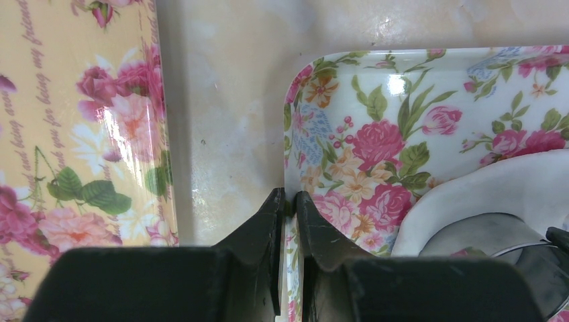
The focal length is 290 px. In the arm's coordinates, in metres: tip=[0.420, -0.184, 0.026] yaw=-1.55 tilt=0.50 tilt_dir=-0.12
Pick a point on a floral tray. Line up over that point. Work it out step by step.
Floral tray: at (404, 117)
Going straight down, the gripper lands at: (289, 198)
Offset right in the image ≈ 0.057 m
Offset up in the image ≈ 0.041 m
Image right, in the arm's axes = (cos(yaw), sin(yaw)) = (cos(-1.55), sin(-1.55)) = (0.021, -1.000)
Image up, in the arm's axes = (-sin(yaw), cos(yaw)) = (1.000, 0.021)
Move = offset right · image right + offset up · image up = 0.057 · (0.021, -1.000) + 0.041 · (1.000, 0.021) = (0.042, -0.056) m
New position = tip + move = (0.420, -0.184) + (0.042, -0.056) = (0.462, -0.240) m
Distance to move = √(0.042² + (-0.056)²) = 0.070 m
Lined up already (within 0.02 m)? 0.070 ≥ 0.02, so no
